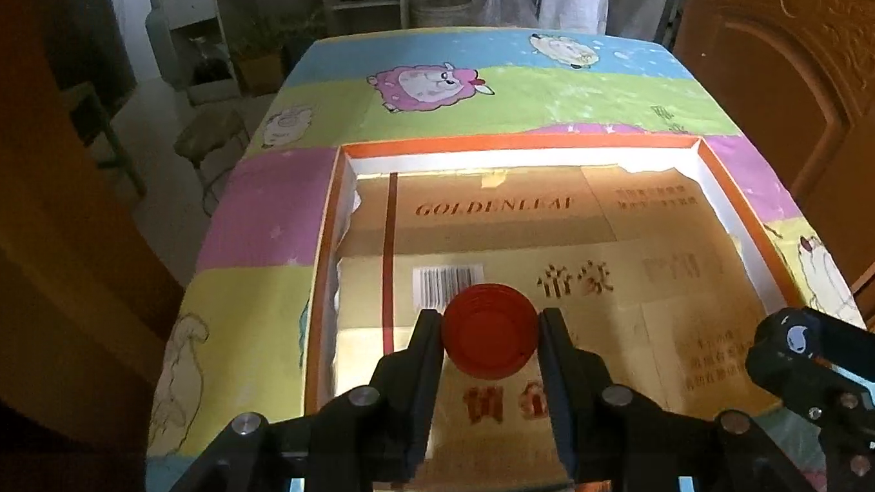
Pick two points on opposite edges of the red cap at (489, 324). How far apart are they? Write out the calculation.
Actual size ≈ 3.0 cm
Edge pixels: (489, 284), (489, 379)
Apparent size = 379 − 284 = 95 px
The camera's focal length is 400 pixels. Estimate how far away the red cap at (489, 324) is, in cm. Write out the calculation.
Distance from the camera = focal length × actual size / apparent size = 400 × 3.0 / 95 = 12.6 cm
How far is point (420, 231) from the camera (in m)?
0.258
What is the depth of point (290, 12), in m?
1.428
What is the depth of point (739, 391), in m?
0.192
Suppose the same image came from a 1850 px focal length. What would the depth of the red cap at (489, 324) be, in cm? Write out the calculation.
Distance from the camera = focal length × actual size / apparent size = 1850 × 3.0 / 95 = 58.4 cm
